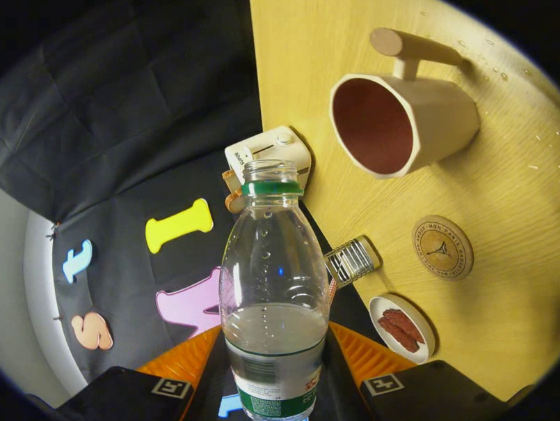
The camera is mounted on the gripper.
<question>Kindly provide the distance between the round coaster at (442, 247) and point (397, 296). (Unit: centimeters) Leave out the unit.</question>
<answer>17.1</answer>
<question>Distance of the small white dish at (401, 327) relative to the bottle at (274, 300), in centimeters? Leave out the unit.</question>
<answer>35.7</answer>
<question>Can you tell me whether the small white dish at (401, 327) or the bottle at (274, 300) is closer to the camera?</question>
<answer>bottle</answer>
